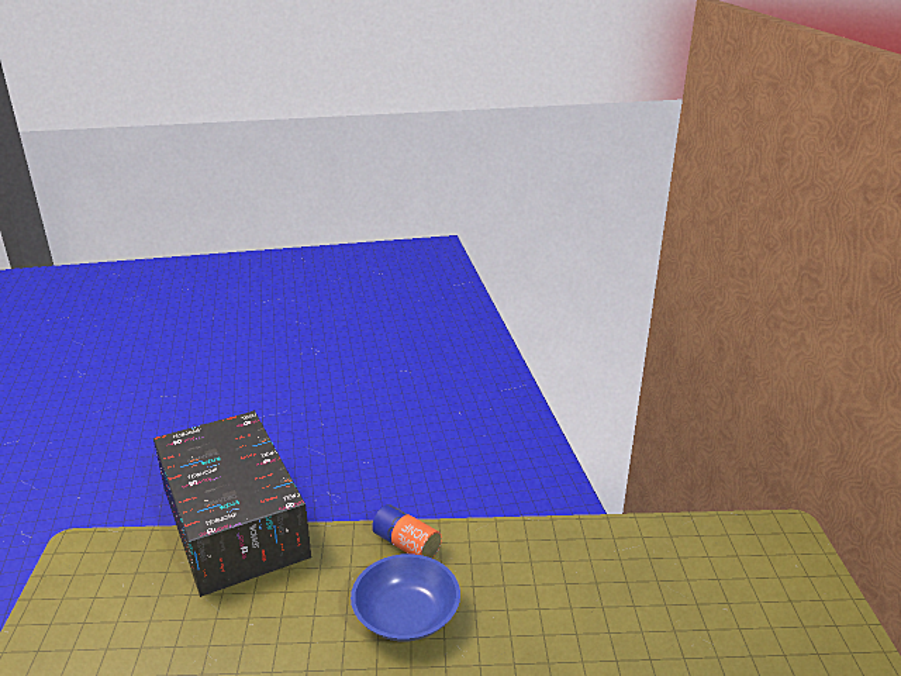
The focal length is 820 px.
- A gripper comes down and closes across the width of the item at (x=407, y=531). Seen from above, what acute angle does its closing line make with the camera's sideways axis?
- 52 deg
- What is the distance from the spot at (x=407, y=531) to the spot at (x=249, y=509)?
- 119 millimeters
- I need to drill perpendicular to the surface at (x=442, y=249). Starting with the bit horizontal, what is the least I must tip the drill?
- 90 deg
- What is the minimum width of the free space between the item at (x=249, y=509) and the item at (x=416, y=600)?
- 55 millimeters
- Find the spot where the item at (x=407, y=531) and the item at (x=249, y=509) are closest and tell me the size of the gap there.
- 50 millimeters
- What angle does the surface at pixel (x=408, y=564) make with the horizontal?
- 57 deg
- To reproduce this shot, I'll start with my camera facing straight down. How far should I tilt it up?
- 60 deg
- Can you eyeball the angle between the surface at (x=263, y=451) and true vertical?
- 90 deg
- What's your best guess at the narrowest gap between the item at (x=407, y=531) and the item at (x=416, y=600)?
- 8 millimeters
